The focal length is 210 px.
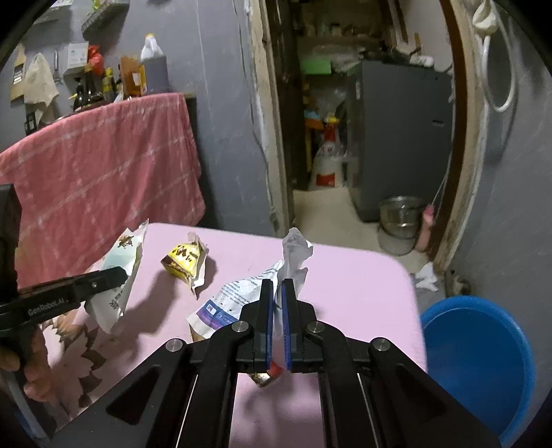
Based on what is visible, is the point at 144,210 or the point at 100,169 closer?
the point at 100,169

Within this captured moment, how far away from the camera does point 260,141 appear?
61.9 cm

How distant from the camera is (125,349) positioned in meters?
0.147

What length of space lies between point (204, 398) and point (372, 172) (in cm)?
106.6

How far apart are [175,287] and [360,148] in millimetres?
1047

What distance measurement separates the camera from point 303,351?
0.067 meters

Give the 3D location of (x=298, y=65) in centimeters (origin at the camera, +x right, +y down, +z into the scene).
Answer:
(17.6, -116.8, 117.3)

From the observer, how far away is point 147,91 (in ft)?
1.358

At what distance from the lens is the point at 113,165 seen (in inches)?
12.64

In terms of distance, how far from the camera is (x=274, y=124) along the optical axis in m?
0.593

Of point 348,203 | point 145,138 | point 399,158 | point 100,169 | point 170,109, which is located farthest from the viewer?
point 348,203

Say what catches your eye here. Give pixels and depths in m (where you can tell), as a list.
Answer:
- metal pot [400,221]: 0.798 m
- red cloth [97,172]: 0.285 m
- yellow snack packet [186,262]: 0.229 m
- blue bucket [476,362]
- grey cabinet [400,138]: 0.794 m

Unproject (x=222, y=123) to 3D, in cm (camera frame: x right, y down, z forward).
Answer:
(-16.2, -33.9, 60.3)

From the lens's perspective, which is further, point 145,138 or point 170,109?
point 170,109

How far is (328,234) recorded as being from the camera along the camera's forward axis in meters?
1.078

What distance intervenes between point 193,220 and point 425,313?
0.615m

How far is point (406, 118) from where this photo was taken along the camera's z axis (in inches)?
28.85

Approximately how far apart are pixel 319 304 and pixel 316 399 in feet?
0.299
